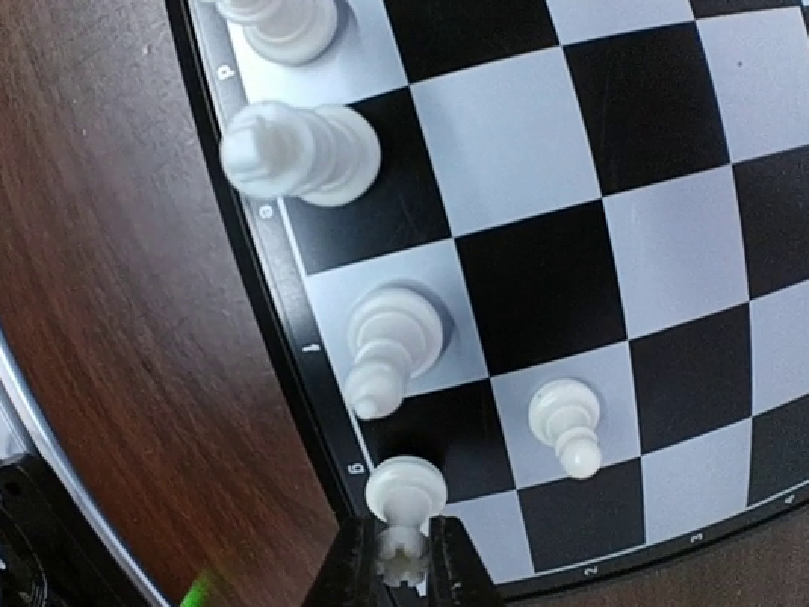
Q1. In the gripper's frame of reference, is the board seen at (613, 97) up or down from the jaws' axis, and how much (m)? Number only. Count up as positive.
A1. 0.081

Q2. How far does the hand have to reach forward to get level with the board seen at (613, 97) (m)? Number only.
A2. 0.036

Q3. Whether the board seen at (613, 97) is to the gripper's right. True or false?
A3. true

